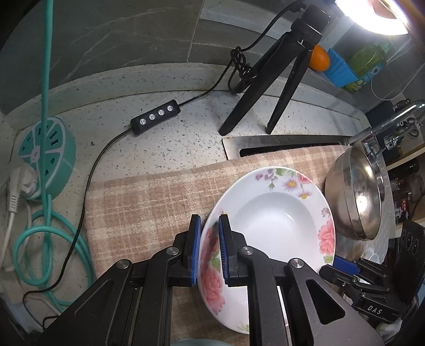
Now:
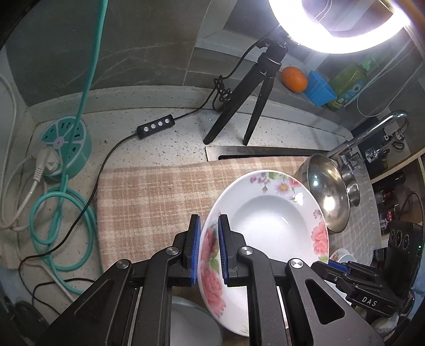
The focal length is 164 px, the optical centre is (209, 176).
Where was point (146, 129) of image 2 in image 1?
[143, 122]
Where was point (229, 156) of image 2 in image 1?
[253, 150]
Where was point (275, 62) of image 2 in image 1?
[316, 31]
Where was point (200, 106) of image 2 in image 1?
[211, 87]
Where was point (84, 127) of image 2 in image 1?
[63, 130]
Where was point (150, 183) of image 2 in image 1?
[155, 200]
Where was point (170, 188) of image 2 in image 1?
[184, 204]
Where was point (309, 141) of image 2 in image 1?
[330, 126]
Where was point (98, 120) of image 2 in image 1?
[82, 117]
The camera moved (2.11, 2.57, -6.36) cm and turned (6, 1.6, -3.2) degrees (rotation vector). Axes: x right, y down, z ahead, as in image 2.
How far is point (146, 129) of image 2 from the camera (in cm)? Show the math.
Same point in image 1: (143, 122)
Lens distortion: too large to triangulate
Depth ≈ 25.3 cm
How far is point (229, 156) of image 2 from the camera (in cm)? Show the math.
Same point in image 1: (253, 150)
Lens distortion: small
With the camera's turn undone = (253, 150) rotated by (-6, -1.6, 3.2) degrees = (249, 170)
Parallax in x = 249 - 229 = 20 px
Pixels from centre = 249 - 209 = 40 px
Depth = (focal length * move right - pixels from centre * move ahead) / parallax = (164 * 2.11 - 40 * (-6.36)) / 20 = (346.04 - (-254.4)) / 20 = 600.44 / 20 = 30.0 cm
